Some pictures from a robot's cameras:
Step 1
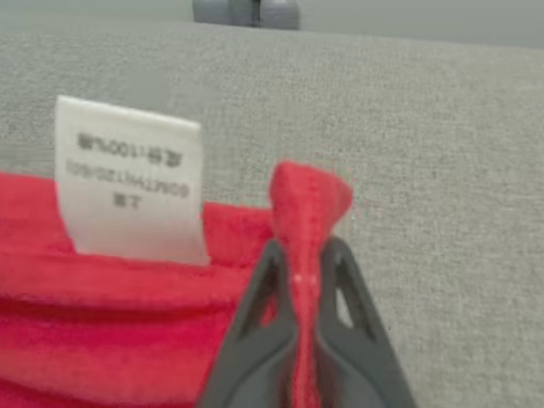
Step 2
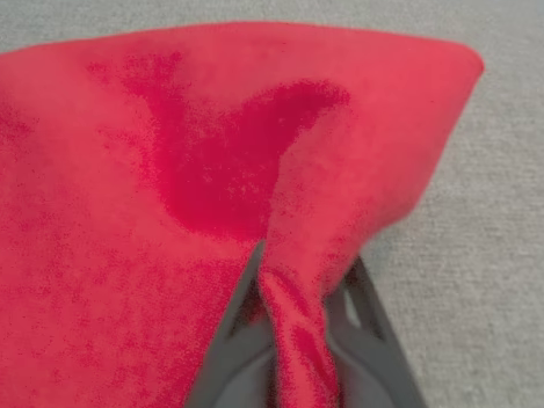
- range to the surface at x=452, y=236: 6.7 in
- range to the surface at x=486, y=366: 5.6 in
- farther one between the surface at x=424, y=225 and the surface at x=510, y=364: the surface at x=424, y=225
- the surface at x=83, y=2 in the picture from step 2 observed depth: 9.8 in
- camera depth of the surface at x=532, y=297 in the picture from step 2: 6.2 in
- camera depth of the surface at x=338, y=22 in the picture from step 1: 22.9 in
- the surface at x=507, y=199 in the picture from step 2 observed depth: 7.2 in
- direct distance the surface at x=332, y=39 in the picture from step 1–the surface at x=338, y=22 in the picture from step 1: 12.0 in
